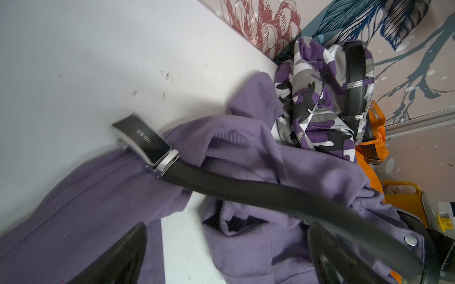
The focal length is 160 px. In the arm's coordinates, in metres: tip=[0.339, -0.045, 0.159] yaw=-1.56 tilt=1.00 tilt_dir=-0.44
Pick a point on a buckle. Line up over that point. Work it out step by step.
Buckle: at (145, 142)
Going straight down, the gripper lands at: (162, 219)
Offset right in the image ≈ -0.041 m
Offset up in the image ≈ 0.075 m
Image right, in the arm's axes = (cos(yaw), sin(yaw)) = (cos(-1.56), sin(-1.56)) = (0.011, -1.000)
Image up, in the arm's axes = (-sin(yaw), cos(yaw)) = (1.000, 0.011)
Move = offset right * image right + offset up * image up = -0.041 * (0.011, -1.000) + 0.075 * (1.000, 0.011) = (0.075, 0.042) m
Goal = tip + move = (0.339, -0.045) + (0.075, 0.042) = (0.414, -0.003) m
Length of the move = sqrt(0.075^2 + 0.042^2) = 0.086 m
Lined up already (within 0.02 m)? 0.086 >= 0.02, so no
